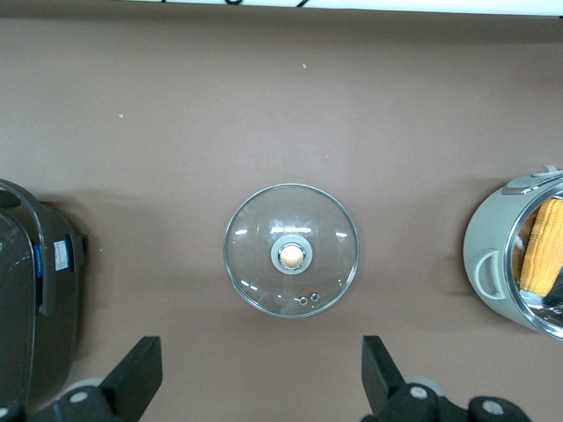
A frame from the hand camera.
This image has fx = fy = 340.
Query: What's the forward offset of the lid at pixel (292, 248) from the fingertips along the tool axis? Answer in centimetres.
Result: 39.6 centimetres.
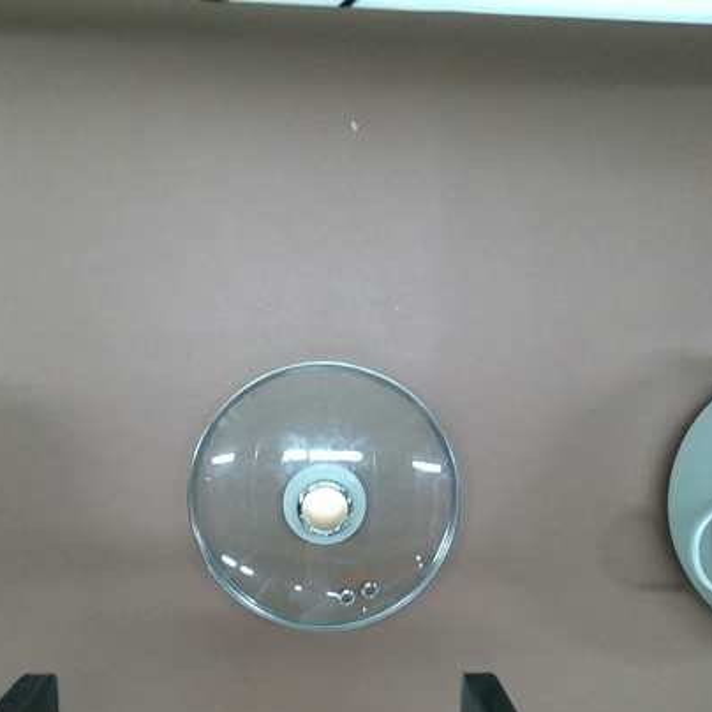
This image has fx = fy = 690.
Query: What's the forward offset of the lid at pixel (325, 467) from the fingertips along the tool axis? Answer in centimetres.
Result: 42.6 centimetres.
